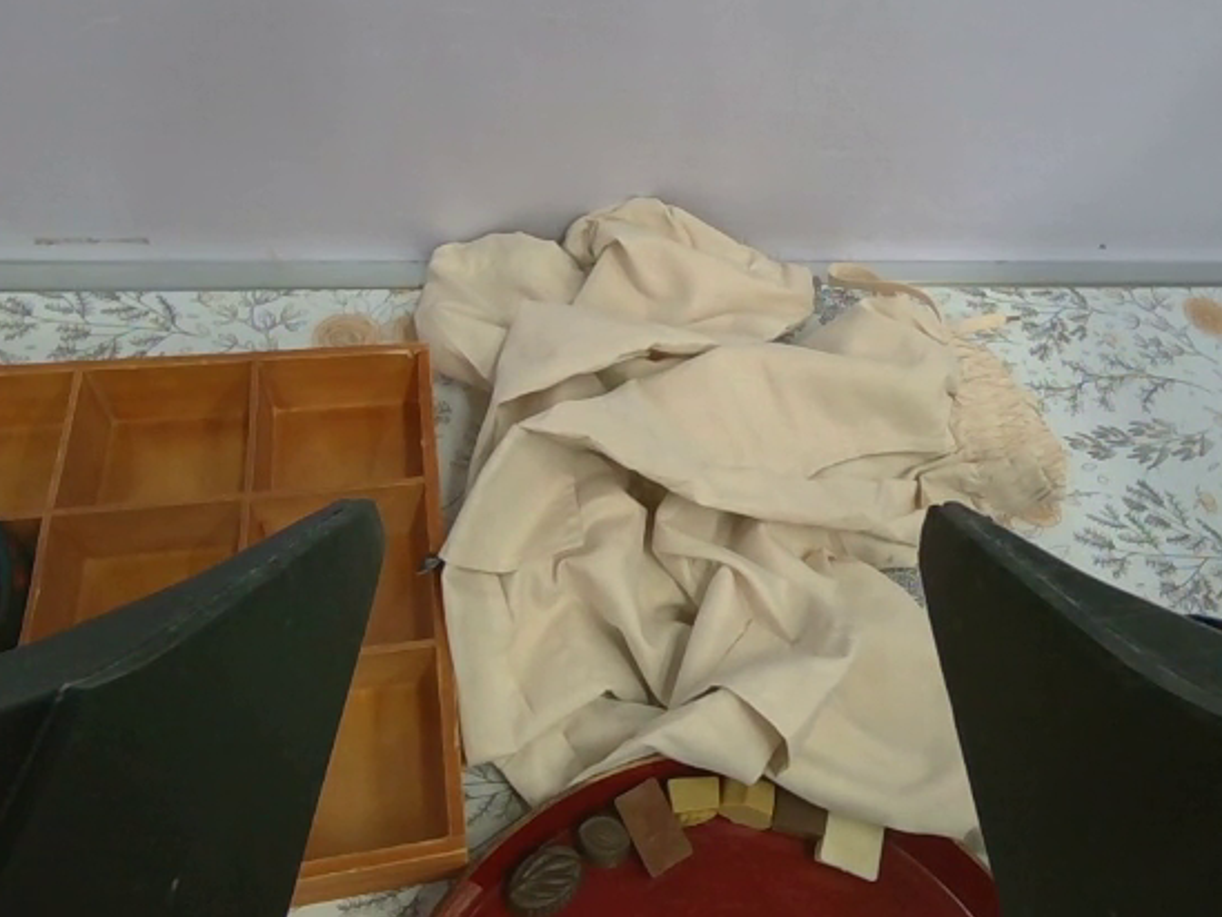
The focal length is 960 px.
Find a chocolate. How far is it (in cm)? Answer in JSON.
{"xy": [546, 878], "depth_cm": 39.5}
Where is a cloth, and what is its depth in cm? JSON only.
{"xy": [717, 466], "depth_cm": 48.8}
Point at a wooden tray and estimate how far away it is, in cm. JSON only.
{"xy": [145, 464], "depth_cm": 49.4}
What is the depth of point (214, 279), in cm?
58.5
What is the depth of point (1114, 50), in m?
0.57
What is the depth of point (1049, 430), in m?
0.58
